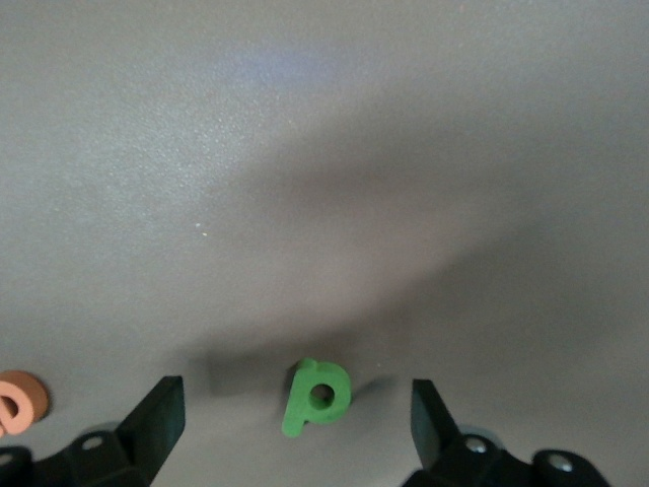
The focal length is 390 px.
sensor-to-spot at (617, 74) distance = 0.141 metres
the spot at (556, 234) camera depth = 0.153 metres
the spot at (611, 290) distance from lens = 0.157 metres
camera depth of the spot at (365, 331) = 0.161 metres
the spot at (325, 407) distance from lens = 0.161 metres
